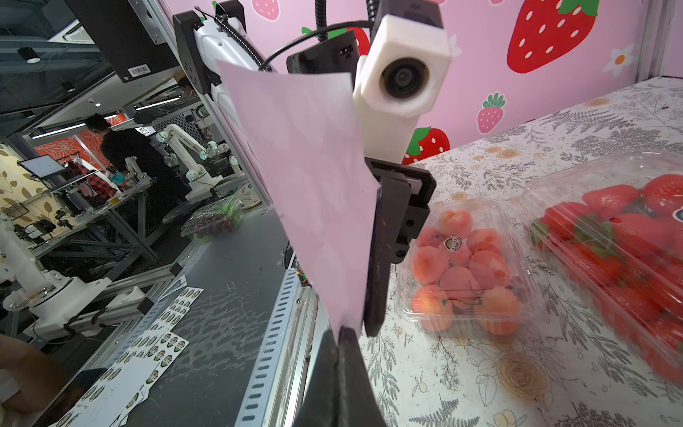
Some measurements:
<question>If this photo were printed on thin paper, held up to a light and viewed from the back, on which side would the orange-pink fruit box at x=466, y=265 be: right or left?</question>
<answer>left</answer>
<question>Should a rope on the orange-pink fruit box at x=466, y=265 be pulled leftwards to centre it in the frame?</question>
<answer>yes</answer>
